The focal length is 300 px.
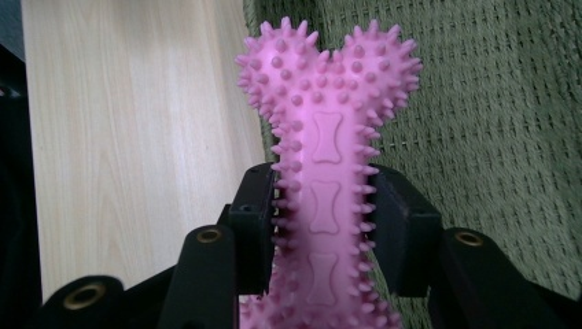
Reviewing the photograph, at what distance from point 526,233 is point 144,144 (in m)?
0.342

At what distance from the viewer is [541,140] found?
253mm

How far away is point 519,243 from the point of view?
24.2 centimetres

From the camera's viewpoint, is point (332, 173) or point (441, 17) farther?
point (441, 17)

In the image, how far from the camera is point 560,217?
0.798ft

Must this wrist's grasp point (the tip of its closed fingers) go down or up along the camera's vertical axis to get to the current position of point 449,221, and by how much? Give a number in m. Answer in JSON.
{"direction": "down", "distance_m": 0.041}

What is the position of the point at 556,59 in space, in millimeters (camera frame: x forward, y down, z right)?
(260, -92, 233)

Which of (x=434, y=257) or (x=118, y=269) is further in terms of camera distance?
(x=118, y=269)

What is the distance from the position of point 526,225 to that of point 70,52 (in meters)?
0.453

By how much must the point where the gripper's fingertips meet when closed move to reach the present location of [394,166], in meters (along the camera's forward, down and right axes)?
(0.145, -0.005, 0.081)

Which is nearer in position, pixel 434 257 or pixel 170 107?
pixel 434 257

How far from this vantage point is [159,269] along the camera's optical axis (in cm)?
26.5

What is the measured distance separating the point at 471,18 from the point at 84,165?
387mm

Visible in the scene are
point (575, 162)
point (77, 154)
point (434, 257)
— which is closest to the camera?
point (434, 257)

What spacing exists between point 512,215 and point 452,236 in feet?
0.780

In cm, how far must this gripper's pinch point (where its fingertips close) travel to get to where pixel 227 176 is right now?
17.3

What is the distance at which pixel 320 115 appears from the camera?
78mm

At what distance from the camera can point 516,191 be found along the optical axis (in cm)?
24.8

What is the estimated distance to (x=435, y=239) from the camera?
0.221ft

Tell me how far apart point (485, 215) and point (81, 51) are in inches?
16.14

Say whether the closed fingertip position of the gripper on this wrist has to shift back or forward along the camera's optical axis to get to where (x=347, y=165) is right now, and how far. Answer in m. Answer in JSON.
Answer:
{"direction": "back", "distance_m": 0.036}

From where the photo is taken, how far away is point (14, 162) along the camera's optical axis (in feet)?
1.167

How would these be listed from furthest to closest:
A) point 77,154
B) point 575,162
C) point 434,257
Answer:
point 77,154, point 575,162, point 434,257

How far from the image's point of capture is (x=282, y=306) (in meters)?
0.074

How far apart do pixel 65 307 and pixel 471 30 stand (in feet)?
1.093

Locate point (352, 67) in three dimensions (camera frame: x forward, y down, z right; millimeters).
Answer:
(79, -25, 16)

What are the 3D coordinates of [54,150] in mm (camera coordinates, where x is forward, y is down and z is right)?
(287, -14, -229)
